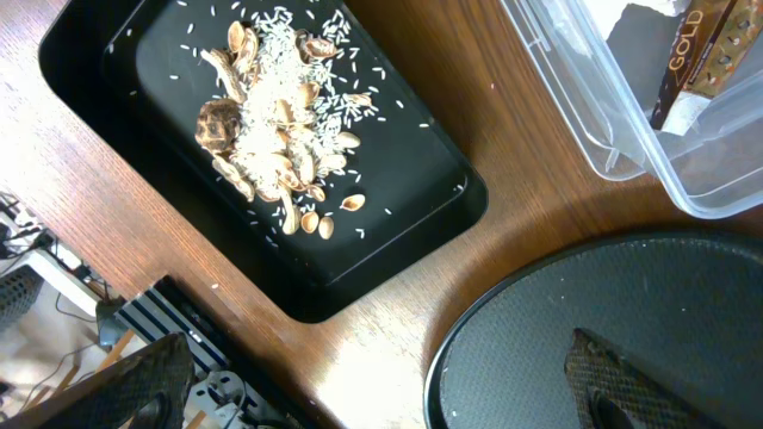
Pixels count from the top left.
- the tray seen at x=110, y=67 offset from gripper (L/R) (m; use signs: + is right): -0.203
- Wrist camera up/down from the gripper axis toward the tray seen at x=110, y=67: up
